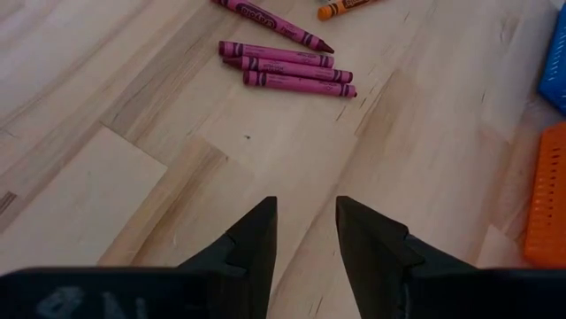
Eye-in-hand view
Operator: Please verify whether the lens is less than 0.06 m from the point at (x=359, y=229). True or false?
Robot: false
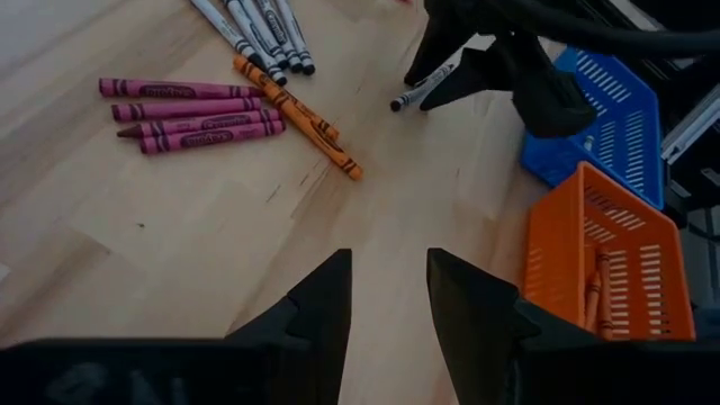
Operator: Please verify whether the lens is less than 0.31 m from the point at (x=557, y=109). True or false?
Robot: true
